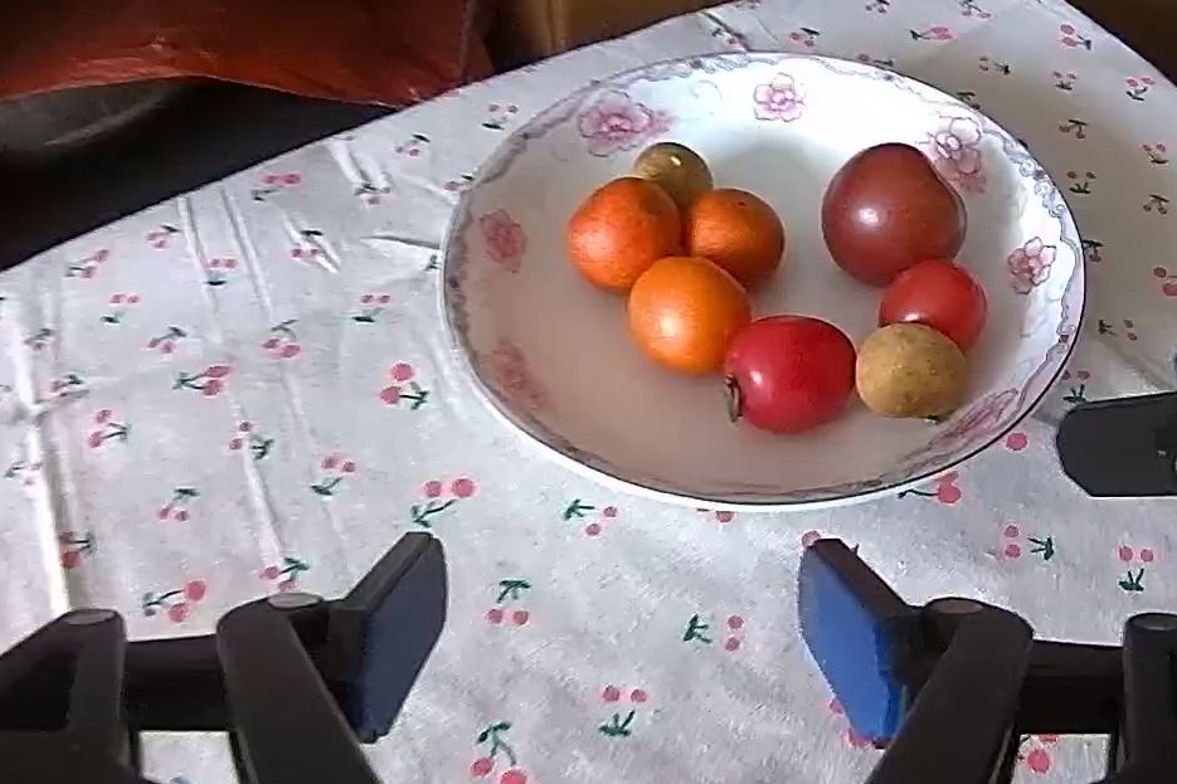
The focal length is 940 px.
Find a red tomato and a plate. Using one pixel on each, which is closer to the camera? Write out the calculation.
Red tomato: pixel (784, 364), depth ≈ 23.1 cm
Plate: pixel (546, 346), depth ≈ 26.5 cm
Depths: 23.1 < 26.5
Answer: red tomato
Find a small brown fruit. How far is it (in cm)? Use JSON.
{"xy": [672, 165], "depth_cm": 28.8}
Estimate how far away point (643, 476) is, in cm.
22.3
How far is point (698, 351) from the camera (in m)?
0.245
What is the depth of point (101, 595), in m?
0.227
